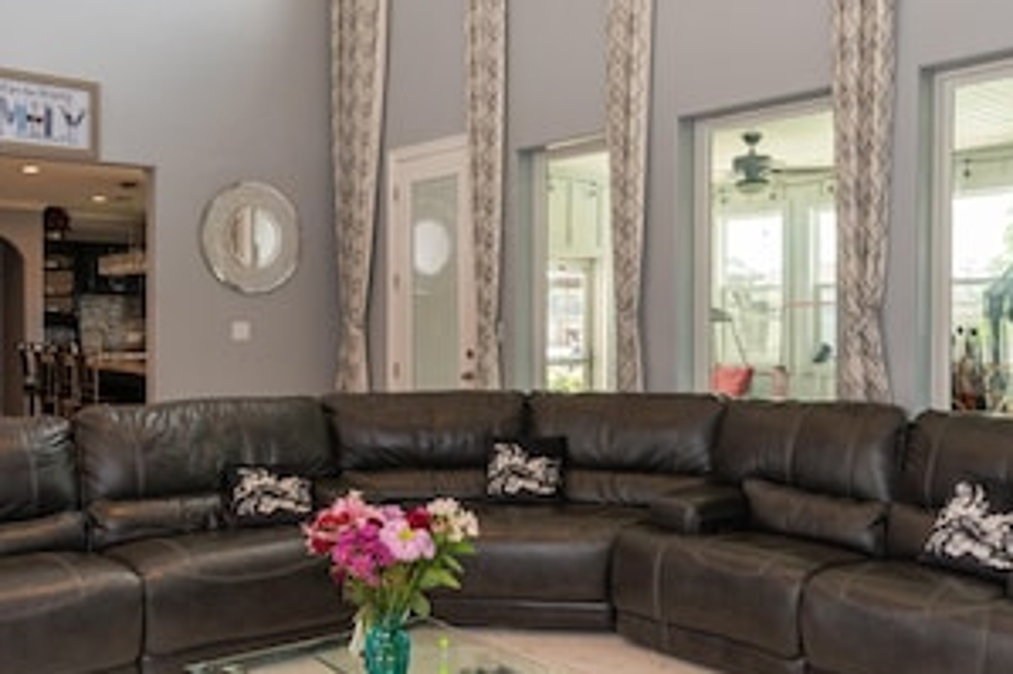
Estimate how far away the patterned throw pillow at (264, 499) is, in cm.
423.4
